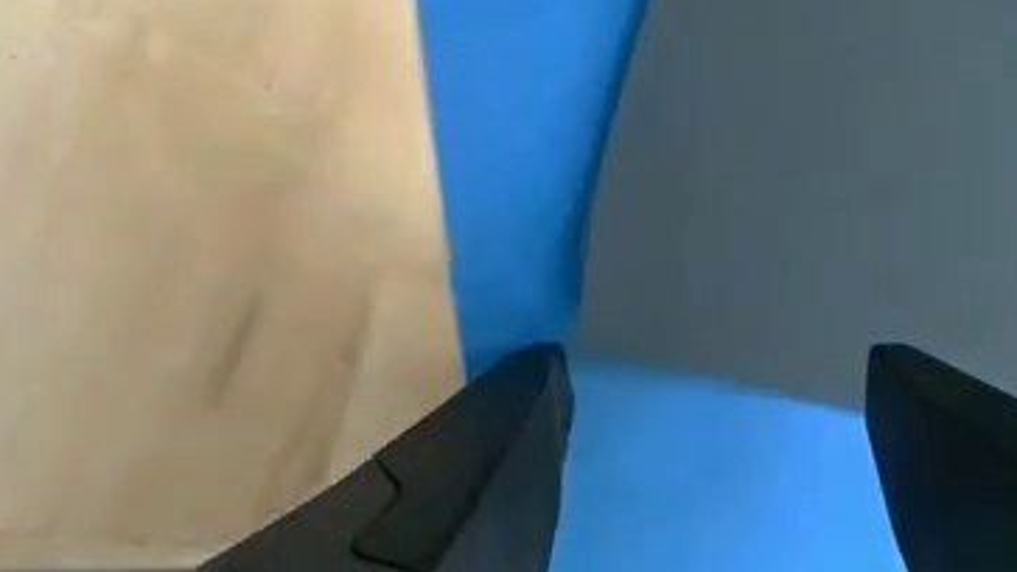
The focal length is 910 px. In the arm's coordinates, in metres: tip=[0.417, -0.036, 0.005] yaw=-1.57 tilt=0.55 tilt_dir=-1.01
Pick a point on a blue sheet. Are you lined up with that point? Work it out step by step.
Blue sheet: pixel (547, 57)
Where the gripper would land: (680, 362)
Gap right in the image ≈ -0.019 m
Gap up in the image ≈ 0.038 m
Image right, in the arm's axes = (cos(yaw), sin(yaw)) = (cos(-1.57), sin(-1.57)) = (0.001, -1.000)
Image up, in the arm's axes = (-sin(yaw), cos(yaw)) = (1.000, 0.001)
Move = gap right * image right + gap up * image up = -0.019 * (0.001, -1.000) + 0.038 * (1.000, 0.001) = (0.038, 0.019) m
New position = tip + move = (0.417, -0.036) + (0.038, 0.019) = (0.455, -0.017) m
Distance to move = sqrt(0.038^2 + 0.019^2) = 0.042 m
Lined up (within 0.02 m)? 0.042 >= 0.02, so no
